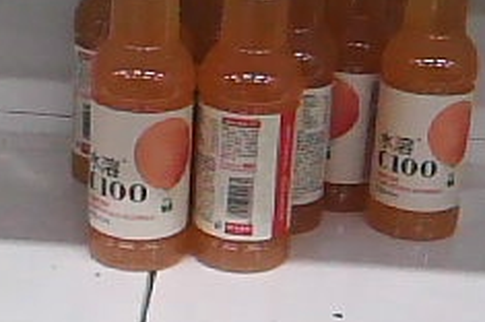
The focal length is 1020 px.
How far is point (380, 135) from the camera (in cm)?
68.7
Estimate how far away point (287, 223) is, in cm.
64.1
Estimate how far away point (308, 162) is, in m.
0.670
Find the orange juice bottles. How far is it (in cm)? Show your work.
Position in the image: (242, 112)
Endpoints: (199, 104), (296, 109)
Size in pixels = √((296 - 199)² + (109 - 104)²) = 97 px
True size ≈ 5.7 cm
Depth = focal length · true size / size in pixels = 1020 · 5.7 / 97 = 59.9 cm
